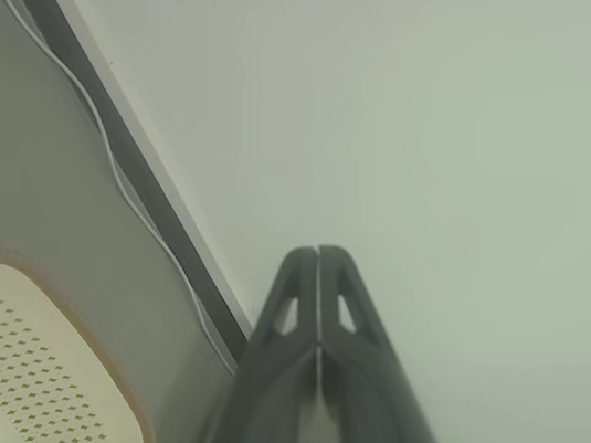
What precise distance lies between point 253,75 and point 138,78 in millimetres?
169

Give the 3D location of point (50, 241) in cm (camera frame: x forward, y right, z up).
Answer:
(68.2, -30.1, -2.4)

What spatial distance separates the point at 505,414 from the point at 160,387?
620 millimetres

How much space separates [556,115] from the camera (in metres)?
0.668

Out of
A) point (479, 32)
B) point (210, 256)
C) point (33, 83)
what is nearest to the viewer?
point (479, 32)

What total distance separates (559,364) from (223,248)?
1.959ft

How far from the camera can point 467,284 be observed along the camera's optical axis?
2.742 ft

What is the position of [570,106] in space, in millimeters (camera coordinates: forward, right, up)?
(658, 348, 145)

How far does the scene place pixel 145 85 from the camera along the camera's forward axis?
774mm

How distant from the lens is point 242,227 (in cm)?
87.2

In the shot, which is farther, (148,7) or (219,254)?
(219,254)

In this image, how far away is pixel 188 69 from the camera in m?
0.746

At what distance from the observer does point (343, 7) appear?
657 mm

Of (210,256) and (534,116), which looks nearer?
(534,116)

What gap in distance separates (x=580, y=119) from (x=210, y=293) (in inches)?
25.15

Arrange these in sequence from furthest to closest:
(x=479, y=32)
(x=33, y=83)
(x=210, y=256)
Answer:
(x=210, y=256) → (x=33, y=83) → (x=479, y=32)

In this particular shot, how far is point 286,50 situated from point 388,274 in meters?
0.381

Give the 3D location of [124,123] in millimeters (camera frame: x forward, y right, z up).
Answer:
(798, -246, 143)

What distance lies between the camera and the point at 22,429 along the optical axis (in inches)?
21.92

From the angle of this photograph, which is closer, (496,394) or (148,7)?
(148,7)

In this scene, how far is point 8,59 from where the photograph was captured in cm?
68.4

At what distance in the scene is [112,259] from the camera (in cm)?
77.7

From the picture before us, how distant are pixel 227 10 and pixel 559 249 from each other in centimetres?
57.0
